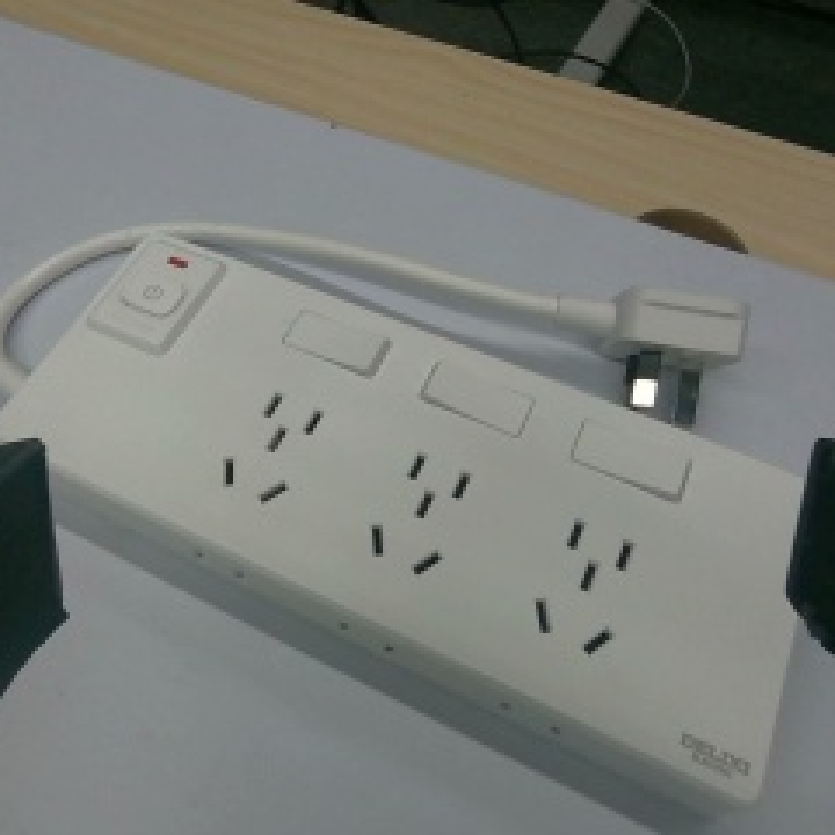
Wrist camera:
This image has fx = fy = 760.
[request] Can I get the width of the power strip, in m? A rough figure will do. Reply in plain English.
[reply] Side to side, the width of the power strip is about 0.09 m.
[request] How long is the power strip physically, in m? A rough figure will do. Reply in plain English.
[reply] The estimated length of the power strip is 0.21 m.
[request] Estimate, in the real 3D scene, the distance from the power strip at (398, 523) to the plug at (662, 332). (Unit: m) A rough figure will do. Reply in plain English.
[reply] Taking depth into account, the power strip and the plug are 0.09 m apart.
